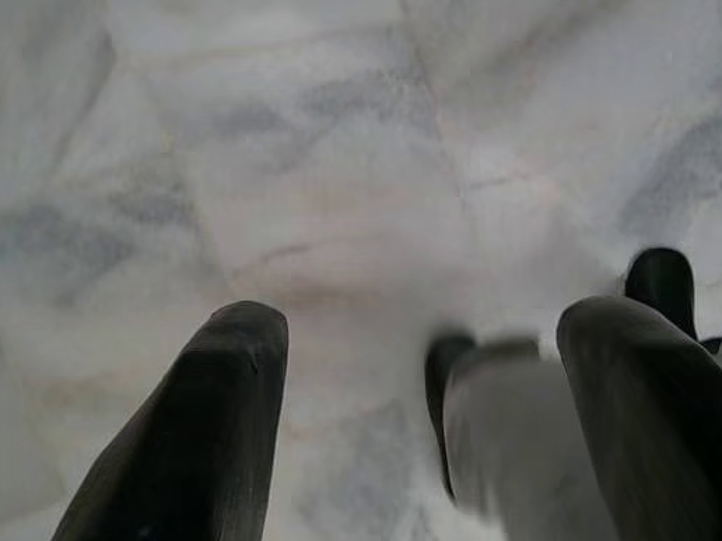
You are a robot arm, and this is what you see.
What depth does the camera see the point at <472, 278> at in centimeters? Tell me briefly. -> The point at <472, 278> has a depth from the camera of 61.7cm.
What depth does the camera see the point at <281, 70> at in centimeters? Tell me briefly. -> The point at <281, 70> has a depth from the camera of 61.4cm.
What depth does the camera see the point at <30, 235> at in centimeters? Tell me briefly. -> The point at <30, 235> has a depth from the camera of 64.1cm.
